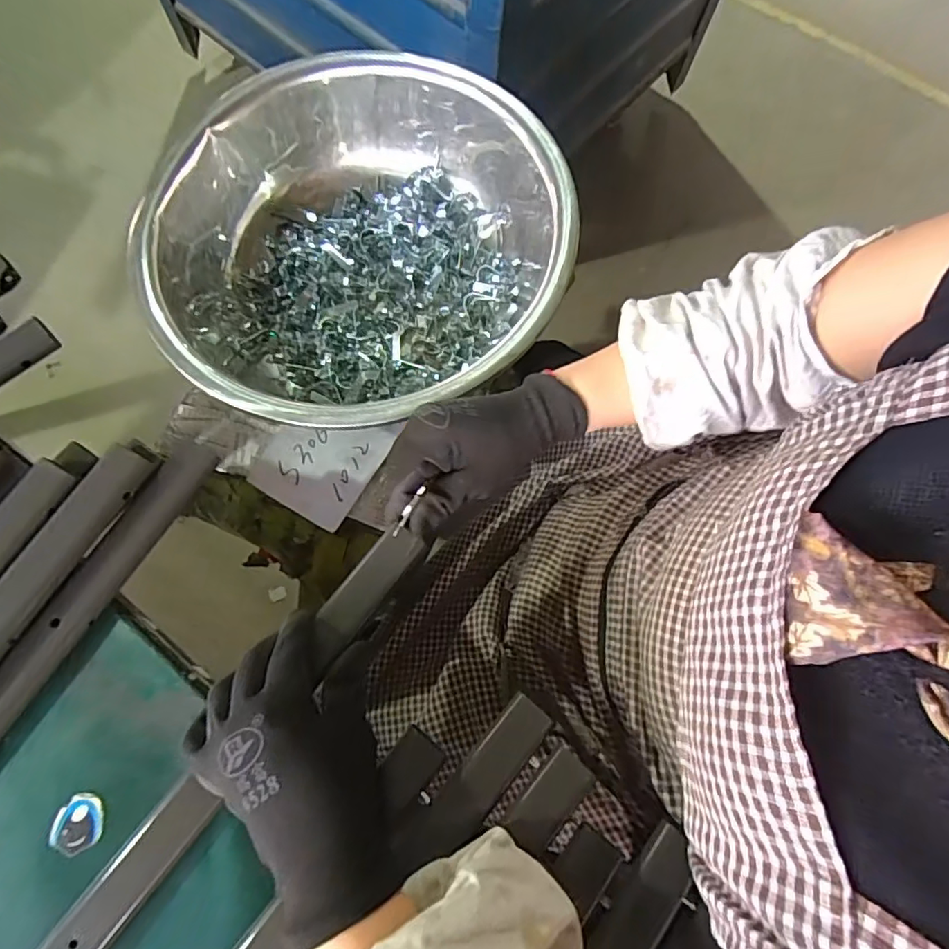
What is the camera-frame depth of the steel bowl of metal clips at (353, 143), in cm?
51.4
